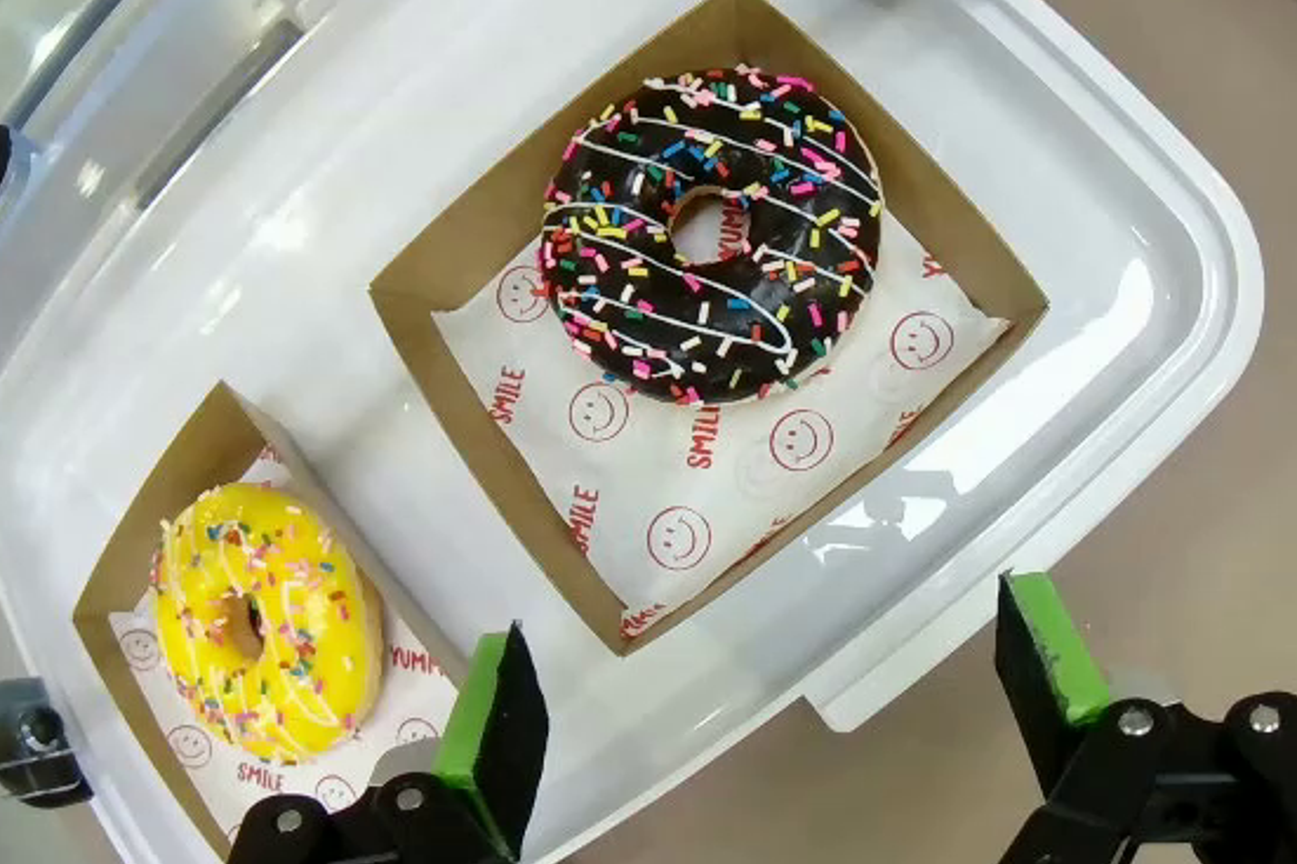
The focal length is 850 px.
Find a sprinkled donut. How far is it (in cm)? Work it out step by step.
Pixel: (723, 330)
Opposite edges: (693, 404), (726, 69)
Size in the image = √((726 − 693)² + (404 − 69)²) = 337 px
Real size ≈ 8.9 cm
Distance = focal length × real size / size in the image = 850 × 8.9 / 337 = 22.4 cm
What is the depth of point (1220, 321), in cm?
20.6
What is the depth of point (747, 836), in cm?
23.0
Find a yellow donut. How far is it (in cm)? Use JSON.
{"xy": [269, 613], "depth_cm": 22.1}
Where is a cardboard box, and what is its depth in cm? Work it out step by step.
Pixel: (488, 224)
Opposite edges: (481, 482), (909, 139)
Size in the image = √((909 − 481)² + (482 − 139)²) = 548 px
Real size ≈ 14.8 cm
Distance = focal length × real size / size in the image = 850 × 14.8 / 548 = 23.0 cm
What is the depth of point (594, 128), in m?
0.226
